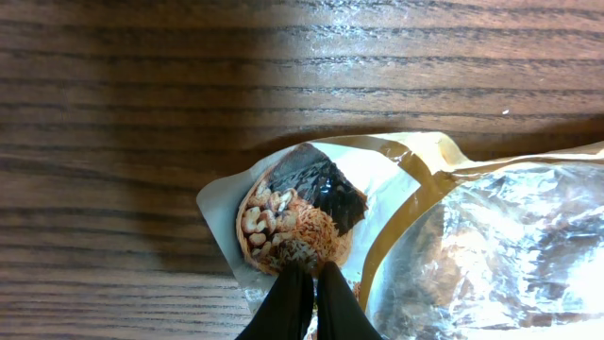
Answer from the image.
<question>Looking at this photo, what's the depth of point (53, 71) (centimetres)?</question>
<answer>6.7 cm</answer>
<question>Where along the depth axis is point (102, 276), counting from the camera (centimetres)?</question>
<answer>8.6 cm</answer>
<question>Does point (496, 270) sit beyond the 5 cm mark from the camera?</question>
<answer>yes</answer>
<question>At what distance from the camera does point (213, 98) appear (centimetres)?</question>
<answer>7.4 cm</answer>
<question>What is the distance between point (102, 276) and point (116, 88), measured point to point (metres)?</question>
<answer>0.053 m</answer>
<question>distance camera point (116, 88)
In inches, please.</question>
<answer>2.8 in</answer>
